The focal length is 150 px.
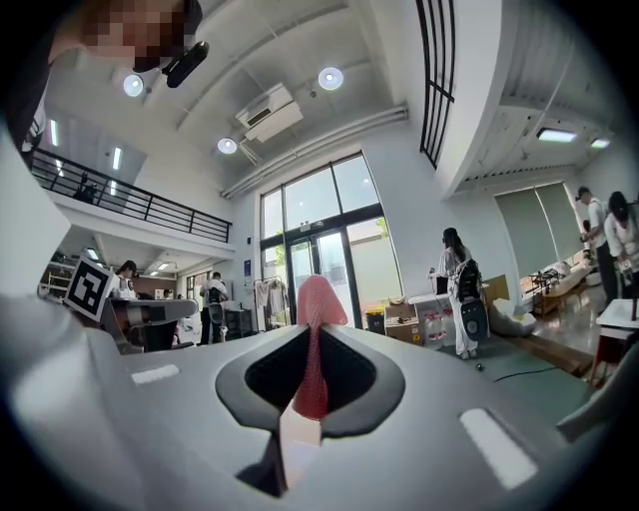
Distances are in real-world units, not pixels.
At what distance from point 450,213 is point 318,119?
4110mm

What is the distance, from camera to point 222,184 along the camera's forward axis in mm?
4628

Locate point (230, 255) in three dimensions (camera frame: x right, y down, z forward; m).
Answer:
(-2.732, 0.131, 4.414)

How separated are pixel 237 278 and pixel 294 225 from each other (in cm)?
235.9

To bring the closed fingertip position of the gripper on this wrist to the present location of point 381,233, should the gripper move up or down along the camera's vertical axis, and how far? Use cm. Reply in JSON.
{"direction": "up", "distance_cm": 44.0}

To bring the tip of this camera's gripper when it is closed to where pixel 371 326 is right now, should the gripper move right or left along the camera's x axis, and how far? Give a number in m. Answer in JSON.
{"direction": "right", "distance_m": 0.983}

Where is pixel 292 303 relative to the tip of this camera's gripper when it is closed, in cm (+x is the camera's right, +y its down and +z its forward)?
(-58.7, 120.8, 342.2)

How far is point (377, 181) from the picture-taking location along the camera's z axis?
2916 millimetres

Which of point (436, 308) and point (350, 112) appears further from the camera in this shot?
point (350, 112)

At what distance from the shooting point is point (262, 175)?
4.11 m

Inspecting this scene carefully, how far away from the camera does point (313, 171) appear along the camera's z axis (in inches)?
156.91

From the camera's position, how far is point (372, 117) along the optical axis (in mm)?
2671

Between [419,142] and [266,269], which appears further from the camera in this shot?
[266,269]

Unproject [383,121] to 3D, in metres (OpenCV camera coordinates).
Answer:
(1.562, -3.035, 2.692)

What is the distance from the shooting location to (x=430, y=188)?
2370 millimetres

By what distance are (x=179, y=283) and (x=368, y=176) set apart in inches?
371.35

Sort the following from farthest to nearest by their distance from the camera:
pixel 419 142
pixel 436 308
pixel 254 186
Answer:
pixel 254 186 > pixel 419 142 > pixel 436 308

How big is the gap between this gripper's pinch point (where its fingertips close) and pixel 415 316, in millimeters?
2412

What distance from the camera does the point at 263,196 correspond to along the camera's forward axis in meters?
4.72

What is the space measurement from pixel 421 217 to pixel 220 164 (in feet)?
20.37

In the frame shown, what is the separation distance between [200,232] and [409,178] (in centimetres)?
553.9

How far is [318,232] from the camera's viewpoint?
3582 mm

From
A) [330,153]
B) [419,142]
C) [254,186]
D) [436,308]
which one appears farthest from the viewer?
[254,186]

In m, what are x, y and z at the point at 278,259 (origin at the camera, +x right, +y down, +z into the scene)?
(-1.034, 0.218, 3.990)

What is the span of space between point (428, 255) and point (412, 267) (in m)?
0.36

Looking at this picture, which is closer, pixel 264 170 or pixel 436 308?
pixel 436 308

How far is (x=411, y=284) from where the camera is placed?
233.1cm
